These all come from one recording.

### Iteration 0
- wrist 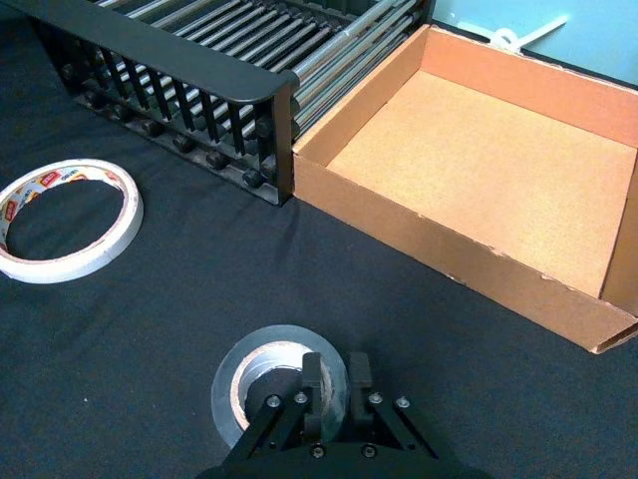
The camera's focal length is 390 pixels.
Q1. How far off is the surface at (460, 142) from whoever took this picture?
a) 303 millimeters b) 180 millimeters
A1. a) 303 millimeters


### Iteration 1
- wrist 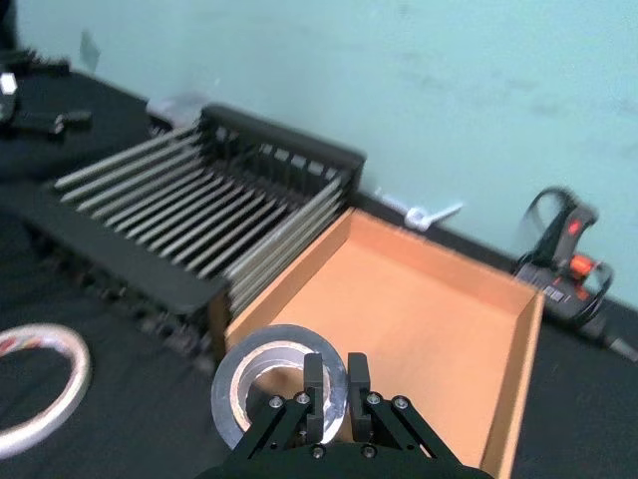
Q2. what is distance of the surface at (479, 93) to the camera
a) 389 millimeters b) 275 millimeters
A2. a) 389 millimeters

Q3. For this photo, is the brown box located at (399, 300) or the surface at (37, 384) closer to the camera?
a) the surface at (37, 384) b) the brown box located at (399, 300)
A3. a) the surface at (37, 384)

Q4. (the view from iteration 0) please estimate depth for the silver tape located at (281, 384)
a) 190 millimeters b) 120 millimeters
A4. a) 190 millimeters

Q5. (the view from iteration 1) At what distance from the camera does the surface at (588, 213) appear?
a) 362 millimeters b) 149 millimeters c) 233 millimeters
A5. a) 362 millimeters


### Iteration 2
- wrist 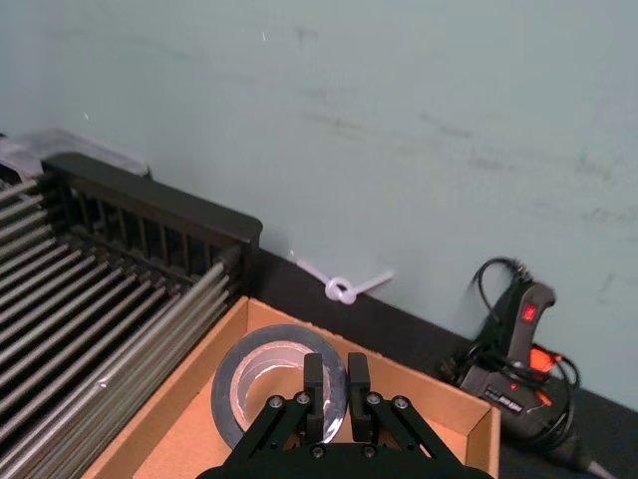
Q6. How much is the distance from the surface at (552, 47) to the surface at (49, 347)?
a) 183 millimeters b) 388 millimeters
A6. b) 388 millimeters

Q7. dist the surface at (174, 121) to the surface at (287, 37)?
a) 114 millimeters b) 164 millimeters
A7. b) 164 millimeters


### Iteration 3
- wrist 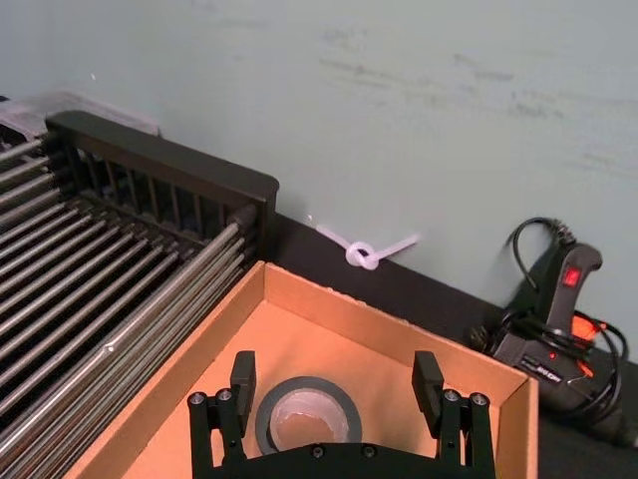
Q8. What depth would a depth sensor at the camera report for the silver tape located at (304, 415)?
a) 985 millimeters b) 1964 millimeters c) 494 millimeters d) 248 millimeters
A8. d) 248 millimeters

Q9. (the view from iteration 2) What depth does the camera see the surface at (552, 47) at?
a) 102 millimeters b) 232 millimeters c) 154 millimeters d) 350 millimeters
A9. b) 232 millimeters

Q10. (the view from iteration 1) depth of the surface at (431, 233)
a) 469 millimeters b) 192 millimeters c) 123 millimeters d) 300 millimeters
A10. a) 469 millimeters

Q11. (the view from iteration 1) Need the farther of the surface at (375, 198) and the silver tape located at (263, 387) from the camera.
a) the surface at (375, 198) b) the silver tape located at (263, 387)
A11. a) the surface at (375, 198)

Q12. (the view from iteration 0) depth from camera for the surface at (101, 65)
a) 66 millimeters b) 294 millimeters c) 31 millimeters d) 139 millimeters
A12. b) 294 millimeters

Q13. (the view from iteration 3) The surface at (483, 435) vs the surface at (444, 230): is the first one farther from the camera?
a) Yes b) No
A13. b) No

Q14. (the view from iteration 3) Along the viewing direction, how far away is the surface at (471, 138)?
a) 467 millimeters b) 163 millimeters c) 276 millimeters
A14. c) 276 millimeters

